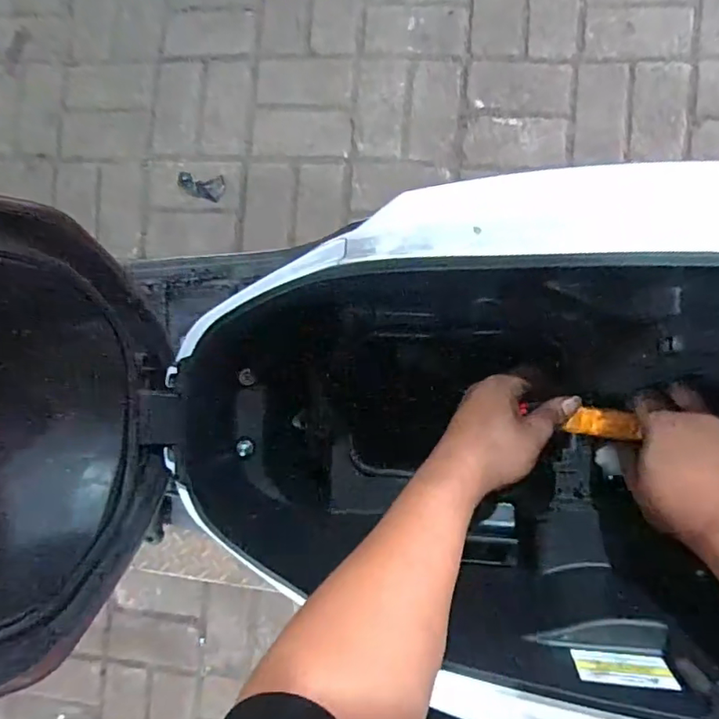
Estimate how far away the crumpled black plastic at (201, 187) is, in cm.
113.9
